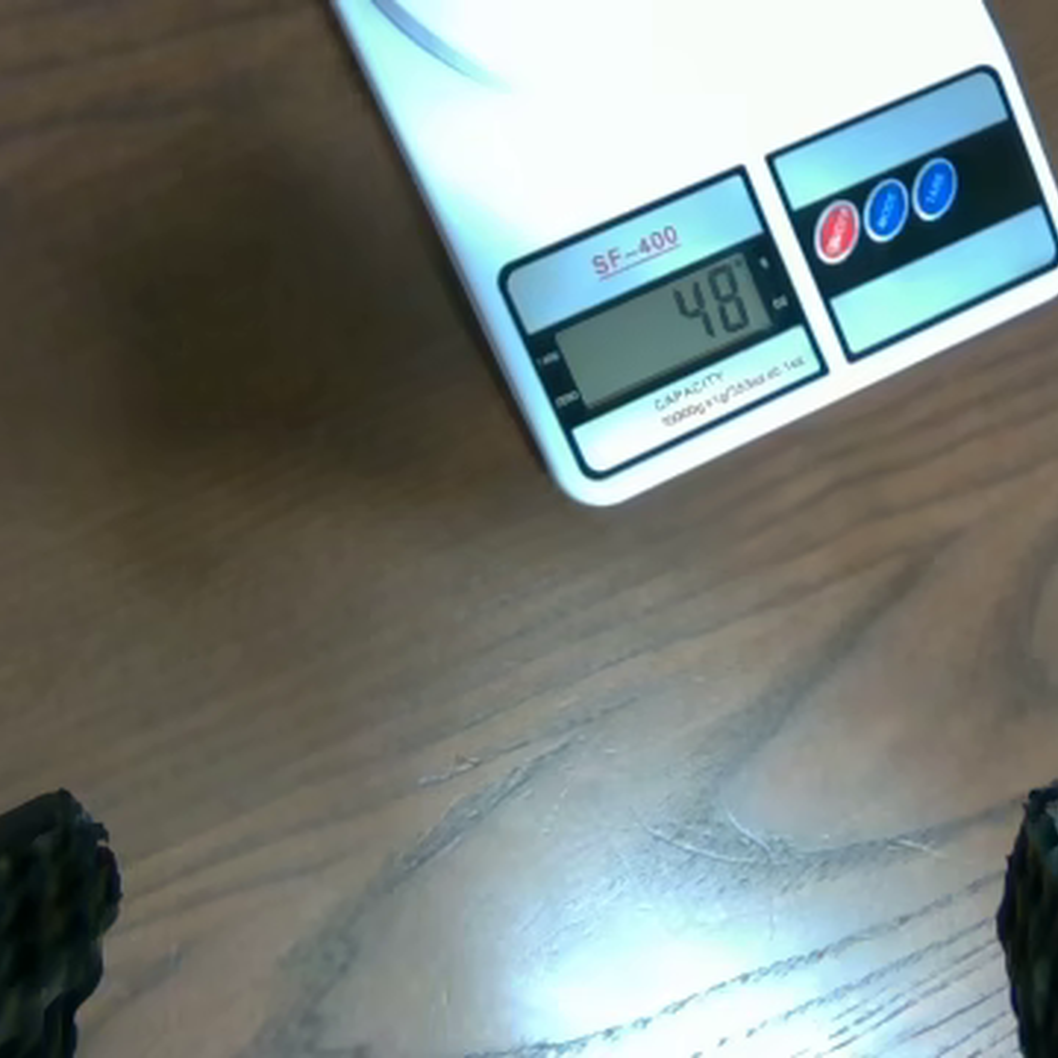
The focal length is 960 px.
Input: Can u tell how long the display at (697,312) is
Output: 5.0 centimeters
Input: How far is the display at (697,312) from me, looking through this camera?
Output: 23.1 centimeters
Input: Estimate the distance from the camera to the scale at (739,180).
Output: 23.2 centimeters
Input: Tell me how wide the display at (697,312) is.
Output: 1.9 centimeters
